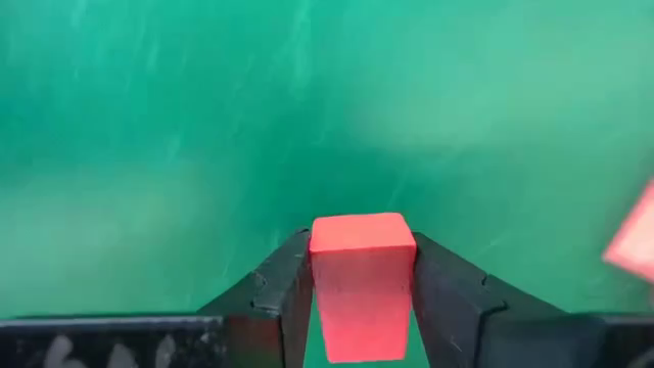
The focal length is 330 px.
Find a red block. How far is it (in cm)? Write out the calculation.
Pixel: (362, 244)
Edge pixels: (316, 290), (410, 285)
Span in pixels = sqrt((410 - 316)**2 + (290 - 285)**2) = 94 px
True span ~ 2.7 cm
Depth = focal length * true span / span in pixels = 330 * 2.7 / 94 = 9.5 cm
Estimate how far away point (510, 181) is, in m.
0.142
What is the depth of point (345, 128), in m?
0.134
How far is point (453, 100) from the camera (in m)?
0.134
